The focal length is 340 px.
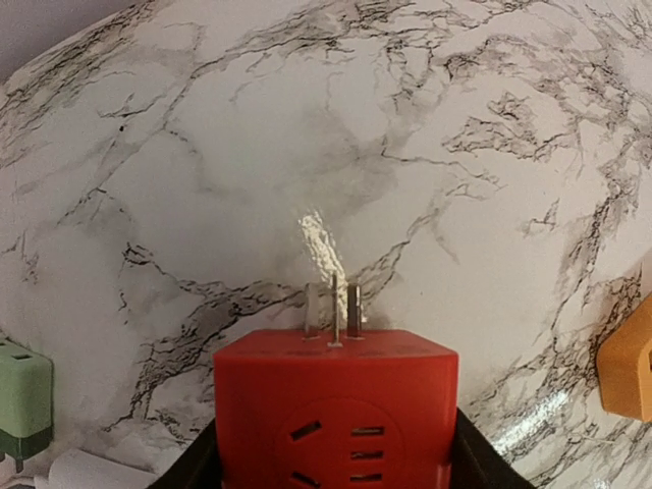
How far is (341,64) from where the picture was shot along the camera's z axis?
0.153m

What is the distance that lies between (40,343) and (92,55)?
0.153 m

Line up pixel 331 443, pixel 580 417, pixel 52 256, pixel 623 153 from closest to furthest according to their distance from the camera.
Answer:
1. pixel 331 443
2. pixel 52 256
3. pixel 580 417
4. pixel 623 153

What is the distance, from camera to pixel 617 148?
17.6 centimetres

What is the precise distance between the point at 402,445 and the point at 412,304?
76mm

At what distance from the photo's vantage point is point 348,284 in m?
0.139

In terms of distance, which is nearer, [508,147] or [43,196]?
[43,196]

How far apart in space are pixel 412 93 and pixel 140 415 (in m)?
0.195

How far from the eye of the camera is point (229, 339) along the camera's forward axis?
0.130 metres

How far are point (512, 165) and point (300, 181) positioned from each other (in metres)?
0.109

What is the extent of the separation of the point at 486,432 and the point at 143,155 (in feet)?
0.672

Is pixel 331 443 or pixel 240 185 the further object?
pixel 240 185

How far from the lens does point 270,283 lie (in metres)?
0.135

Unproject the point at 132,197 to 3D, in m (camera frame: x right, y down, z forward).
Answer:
(-0.087, -0.024, 0.132)

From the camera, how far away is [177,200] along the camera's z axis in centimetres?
13.5

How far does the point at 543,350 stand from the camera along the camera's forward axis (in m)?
0.147

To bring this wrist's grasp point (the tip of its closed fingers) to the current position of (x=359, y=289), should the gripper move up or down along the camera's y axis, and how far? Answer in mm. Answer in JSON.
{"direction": "up", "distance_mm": 38}

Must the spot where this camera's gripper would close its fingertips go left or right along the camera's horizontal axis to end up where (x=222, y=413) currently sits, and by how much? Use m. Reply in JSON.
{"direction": "left", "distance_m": 0.026}

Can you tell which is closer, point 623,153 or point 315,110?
point 315,110

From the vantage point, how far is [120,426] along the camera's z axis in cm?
11.8

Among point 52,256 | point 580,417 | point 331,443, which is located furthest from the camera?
point 580,417

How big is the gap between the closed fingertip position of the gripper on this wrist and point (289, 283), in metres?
0.062

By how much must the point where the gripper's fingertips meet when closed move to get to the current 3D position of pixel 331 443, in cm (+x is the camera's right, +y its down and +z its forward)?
(-0.1, -0.9, -2.2)

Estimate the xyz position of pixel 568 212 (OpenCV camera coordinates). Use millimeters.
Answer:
(132, -22, 160)

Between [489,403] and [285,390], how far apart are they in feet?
0.380

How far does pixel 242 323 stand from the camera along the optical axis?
13.2cm

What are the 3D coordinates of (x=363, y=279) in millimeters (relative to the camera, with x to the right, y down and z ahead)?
(13, 11, 140)
